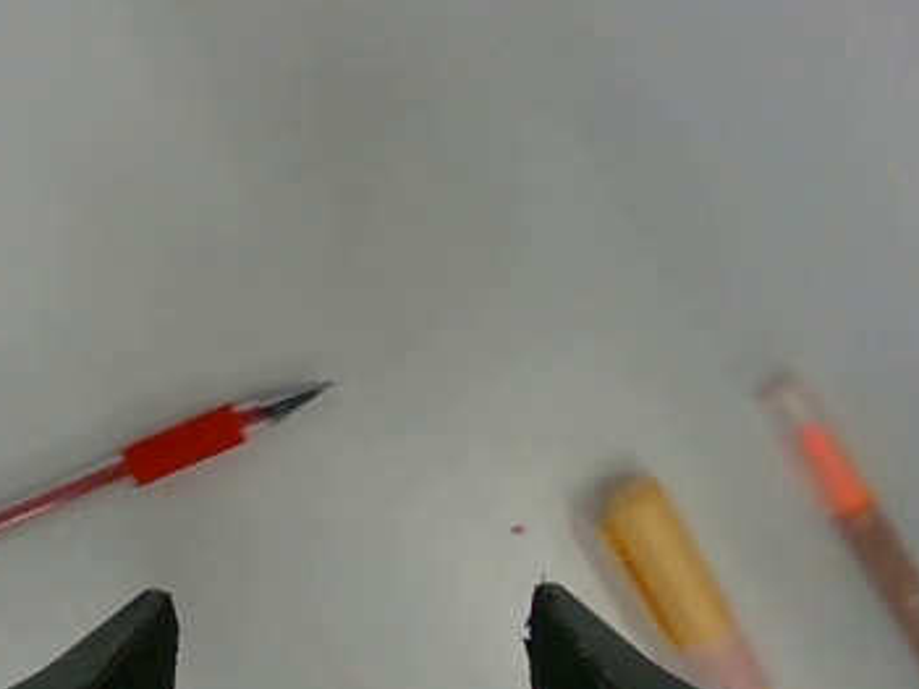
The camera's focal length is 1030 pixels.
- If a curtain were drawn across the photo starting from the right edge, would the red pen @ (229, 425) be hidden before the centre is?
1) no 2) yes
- 1
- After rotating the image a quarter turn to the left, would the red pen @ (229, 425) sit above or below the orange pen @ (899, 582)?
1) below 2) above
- 1
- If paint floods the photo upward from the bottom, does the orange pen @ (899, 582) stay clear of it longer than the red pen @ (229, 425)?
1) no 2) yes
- 1
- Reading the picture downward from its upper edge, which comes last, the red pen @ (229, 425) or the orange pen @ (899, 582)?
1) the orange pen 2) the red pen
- 1
